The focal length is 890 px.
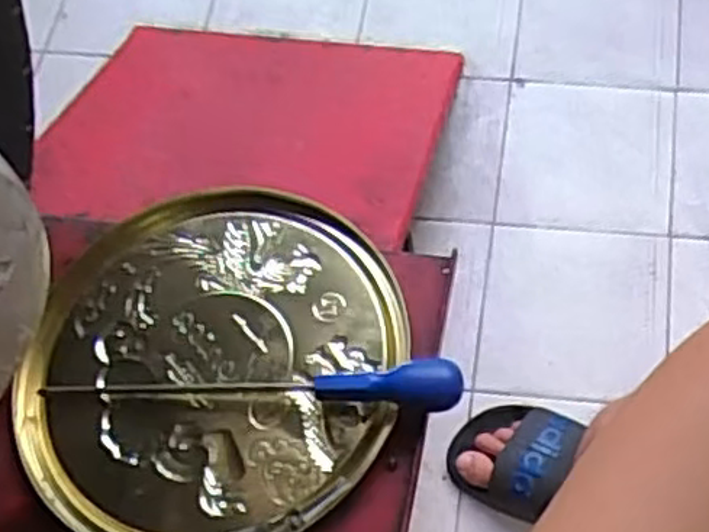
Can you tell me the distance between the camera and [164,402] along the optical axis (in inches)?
24.25

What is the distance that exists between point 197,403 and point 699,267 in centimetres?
57.3

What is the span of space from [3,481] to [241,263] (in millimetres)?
209

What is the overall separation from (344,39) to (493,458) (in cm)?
59.5

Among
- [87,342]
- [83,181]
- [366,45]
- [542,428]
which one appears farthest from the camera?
[366,45]

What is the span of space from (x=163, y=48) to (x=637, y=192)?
23.73 inches

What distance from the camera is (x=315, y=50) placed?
1154 mm

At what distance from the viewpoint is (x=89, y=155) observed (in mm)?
1000

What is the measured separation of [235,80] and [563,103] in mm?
392

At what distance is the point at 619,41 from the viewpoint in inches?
42.74

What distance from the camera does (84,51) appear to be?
1.242 m

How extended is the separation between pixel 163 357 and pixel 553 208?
52.5 cm

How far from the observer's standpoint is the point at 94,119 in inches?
40.60

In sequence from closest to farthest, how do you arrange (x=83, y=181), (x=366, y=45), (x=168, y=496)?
(x=168, y=496) → (x=83, y=181) → (x=366, y=45)

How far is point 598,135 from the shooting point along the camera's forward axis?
3.389 ft

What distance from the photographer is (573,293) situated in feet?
3.107

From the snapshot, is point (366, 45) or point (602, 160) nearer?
point (602, 160)

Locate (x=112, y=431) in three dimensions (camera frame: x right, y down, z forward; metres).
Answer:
(-0.157, 0.111, 0.615)

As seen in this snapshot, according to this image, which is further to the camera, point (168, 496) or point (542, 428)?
point (542, 428)

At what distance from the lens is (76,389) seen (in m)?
0.633

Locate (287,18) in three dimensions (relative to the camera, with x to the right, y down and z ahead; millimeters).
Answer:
(-79, -315, 1197)

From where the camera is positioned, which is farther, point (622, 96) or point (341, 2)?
point (341, 2)

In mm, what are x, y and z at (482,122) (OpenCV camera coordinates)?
(153, -169, 1060)
